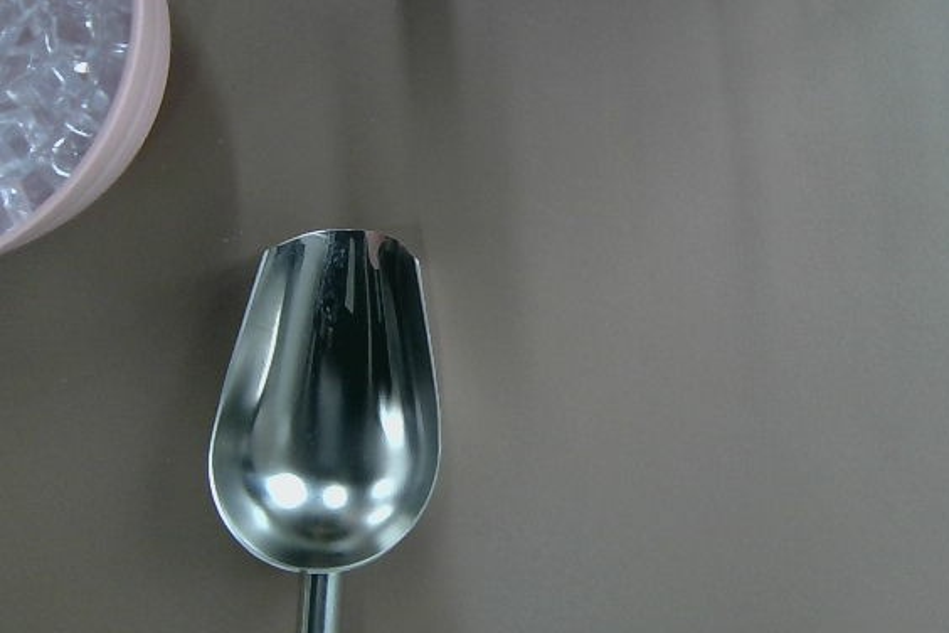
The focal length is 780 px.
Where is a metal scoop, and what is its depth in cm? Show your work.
Location: (327, 440)
Edges: (211, 445), (438, 445)
Size in the image = 438 - 211 = 227 px
Real size ≈ 9.8 cm
Distance from the camera = focal length · real size / size in the image = 780 · 9.8 / 227 = 33.7 cm
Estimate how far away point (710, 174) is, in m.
0.385
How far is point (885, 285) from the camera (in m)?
0.388
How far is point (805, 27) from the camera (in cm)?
38.7
